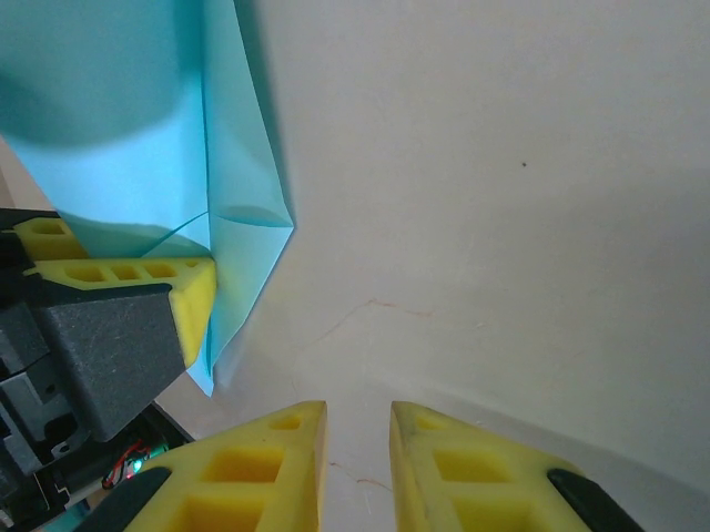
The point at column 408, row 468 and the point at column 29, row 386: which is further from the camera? the point at column 29, row 386
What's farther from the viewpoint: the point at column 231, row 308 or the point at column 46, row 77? the point at column 231, row 308
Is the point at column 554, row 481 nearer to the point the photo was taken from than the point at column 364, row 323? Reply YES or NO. YES
